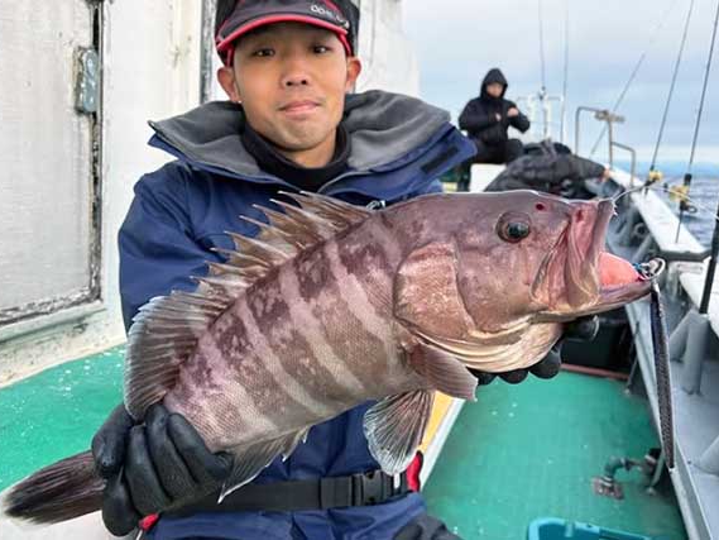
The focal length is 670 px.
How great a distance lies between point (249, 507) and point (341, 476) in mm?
258

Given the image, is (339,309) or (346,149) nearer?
(339,309)

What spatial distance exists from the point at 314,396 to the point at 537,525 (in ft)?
4.90

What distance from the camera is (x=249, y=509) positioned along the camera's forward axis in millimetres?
1698

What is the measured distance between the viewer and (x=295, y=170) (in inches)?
79.4

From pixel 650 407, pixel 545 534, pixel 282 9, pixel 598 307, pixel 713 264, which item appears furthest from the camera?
pixel 650 407

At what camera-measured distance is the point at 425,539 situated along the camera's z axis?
181cm

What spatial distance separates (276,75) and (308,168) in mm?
288

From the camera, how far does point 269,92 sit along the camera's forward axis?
197cm

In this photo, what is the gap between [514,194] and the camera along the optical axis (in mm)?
1320

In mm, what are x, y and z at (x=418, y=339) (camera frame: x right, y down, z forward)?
(113, 132, 1278)

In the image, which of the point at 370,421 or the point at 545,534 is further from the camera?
the point at 545,534

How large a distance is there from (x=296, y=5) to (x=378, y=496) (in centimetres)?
137

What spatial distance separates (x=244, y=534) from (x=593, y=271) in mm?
1052

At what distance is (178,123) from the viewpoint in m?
2.04

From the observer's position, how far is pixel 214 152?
194 cm

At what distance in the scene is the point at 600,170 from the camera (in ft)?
29.5

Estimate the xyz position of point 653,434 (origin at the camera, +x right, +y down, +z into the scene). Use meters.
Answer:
(1.83, 1.02, 4.23)

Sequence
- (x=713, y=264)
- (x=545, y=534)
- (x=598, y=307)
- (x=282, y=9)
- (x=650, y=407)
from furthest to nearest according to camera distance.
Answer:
(x=650, y=407)
(x=713, y=264)
(x=545, y=534)
(x=282, y=9)
(x=598, y=307)

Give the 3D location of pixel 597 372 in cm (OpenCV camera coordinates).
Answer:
(187, 80, 533)

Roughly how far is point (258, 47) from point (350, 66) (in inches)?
14.5

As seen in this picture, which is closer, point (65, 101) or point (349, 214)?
point (349, 214)

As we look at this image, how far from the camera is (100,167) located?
9.88ft
